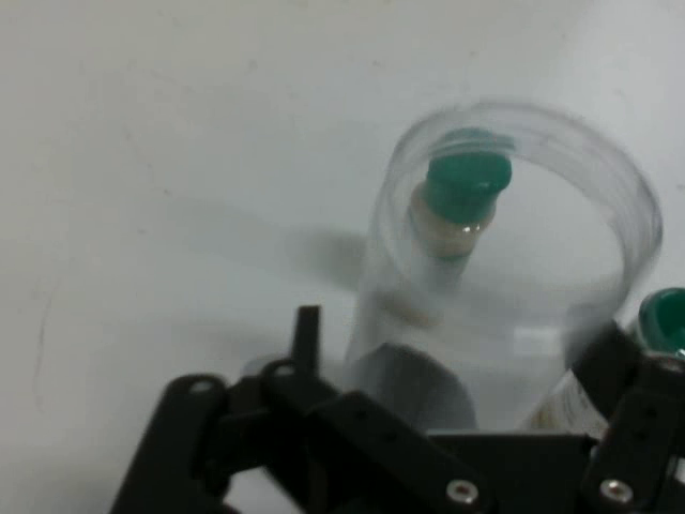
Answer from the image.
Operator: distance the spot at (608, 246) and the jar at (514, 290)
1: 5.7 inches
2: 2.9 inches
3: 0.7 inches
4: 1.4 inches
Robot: 2
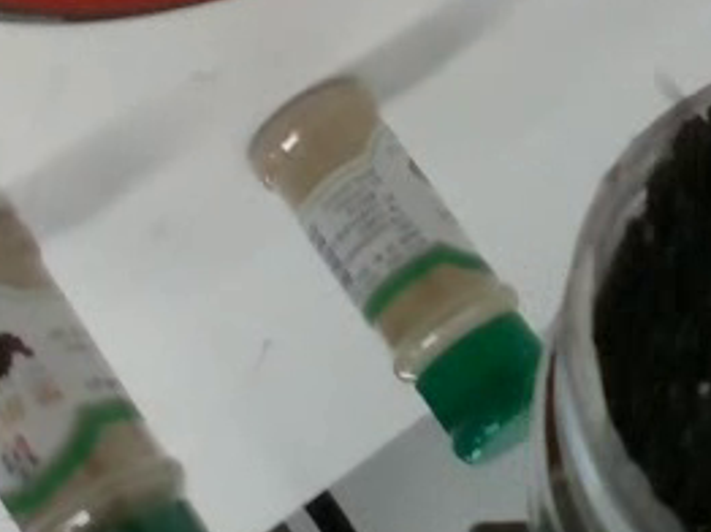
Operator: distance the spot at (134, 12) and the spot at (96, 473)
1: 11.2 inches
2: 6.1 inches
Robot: 2
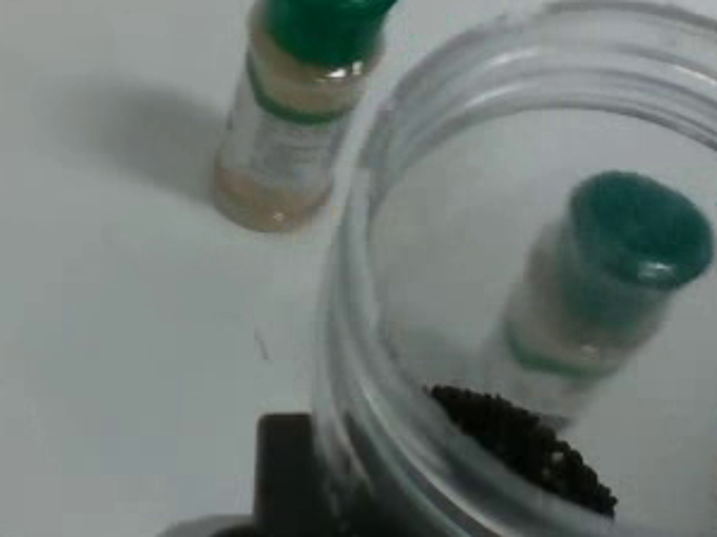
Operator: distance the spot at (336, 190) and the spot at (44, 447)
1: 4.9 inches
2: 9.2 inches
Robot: 1
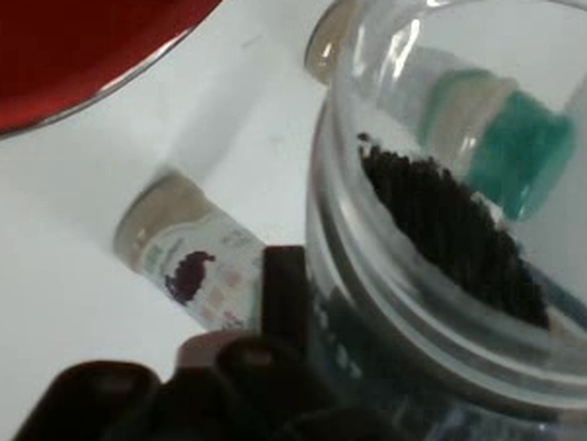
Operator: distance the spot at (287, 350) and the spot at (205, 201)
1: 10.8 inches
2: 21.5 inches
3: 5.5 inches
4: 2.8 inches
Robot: 1
